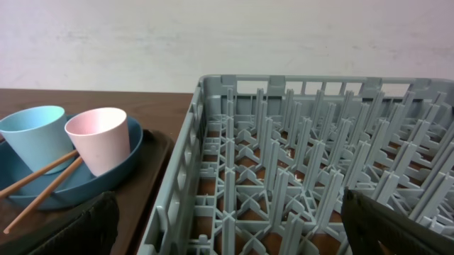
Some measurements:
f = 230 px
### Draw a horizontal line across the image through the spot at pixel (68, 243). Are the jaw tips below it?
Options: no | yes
no

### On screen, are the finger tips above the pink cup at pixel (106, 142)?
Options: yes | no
no

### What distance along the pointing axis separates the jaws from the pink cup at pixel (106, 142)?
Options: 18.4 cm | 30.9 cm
18.4 cm

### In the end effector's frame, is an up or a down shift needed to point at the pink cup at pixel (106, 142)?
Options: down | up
down

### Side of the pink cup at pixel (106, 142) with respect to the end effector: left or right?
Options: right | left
left

